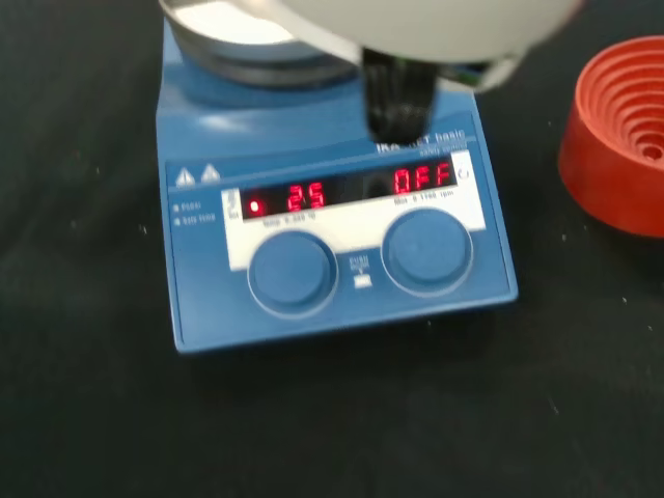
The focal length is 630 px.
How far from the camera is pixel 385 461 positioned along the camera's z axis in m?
0.278

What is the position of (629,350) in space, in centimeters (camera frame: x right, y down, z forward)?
(13.5, 4.6, 29.3)

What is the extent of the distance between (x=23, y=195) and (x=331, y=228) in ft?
0.677

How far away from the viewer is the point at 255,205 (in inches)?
11.89

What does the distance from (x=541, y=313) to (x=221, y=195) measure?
164mm

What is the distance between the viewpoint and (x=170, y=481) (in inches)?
11.14

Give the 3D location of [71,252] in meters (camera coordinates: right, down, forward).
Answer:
(-0.147, 0.001, 0.356)

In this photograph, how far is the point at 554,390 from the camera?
0.287 metres

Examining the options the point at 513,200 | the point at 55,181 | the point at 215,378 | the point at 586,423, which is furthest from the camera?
the point at 55,181

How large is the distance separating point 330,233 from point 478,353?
0.090 meters

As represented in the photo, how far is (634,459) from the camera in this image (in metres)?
0.268

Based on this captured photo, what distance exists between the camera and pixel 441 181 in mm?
298

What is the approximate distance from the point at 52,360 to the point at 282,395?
120mm

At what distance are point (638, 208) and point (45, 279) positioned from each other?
0.310 m

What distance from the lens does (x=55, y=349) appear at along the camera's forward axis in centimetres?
32.4

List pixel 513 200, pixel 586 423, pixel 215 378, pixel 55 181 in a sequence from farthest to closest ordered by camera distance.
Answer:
pixel 55 181
pixel 513 200
pixel 215 378
pixel 586 423

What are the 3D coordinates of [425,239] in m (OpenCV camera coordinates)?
(0.040, -0.005, 0.281)

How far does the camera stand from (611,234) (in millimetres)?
327

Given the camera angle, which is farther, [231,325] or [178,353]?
[178,353]

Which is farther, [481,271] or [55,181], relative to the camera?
[55,181]

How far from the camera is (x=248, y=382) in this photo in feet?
0.996

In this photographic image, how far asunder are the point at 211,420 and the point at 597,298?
0.633 feet
